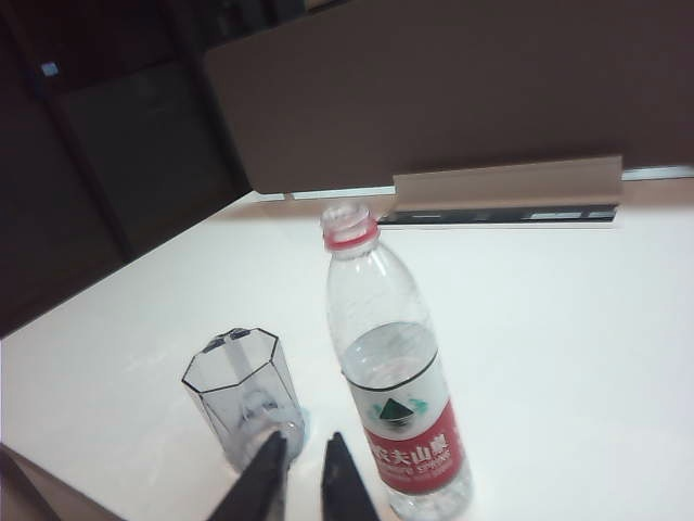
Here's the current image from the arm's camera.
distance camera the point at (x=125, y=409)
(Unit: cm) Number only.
56.0
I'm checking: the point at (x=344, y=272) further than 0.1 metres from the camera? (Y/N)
Y
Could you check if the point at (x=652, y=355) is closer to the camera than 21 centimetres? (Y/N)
N
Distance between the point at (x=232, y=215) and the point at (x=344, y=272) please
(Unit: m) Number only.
0.888
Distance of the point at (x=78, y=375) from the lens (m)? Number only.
0.663
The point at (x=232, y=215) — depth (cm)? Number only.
111.5
